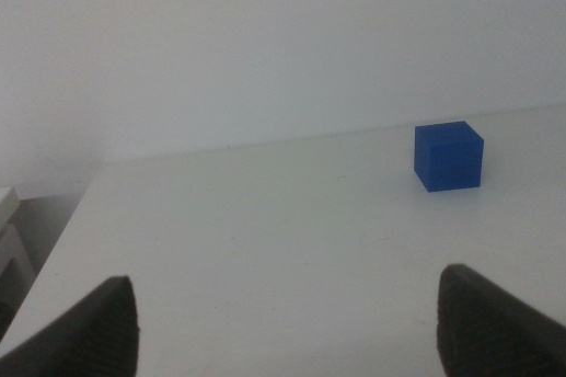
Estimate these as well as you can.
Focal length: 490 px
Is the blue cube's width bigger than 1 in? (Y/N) Y
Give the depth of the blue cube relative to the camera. Around 18.5 in
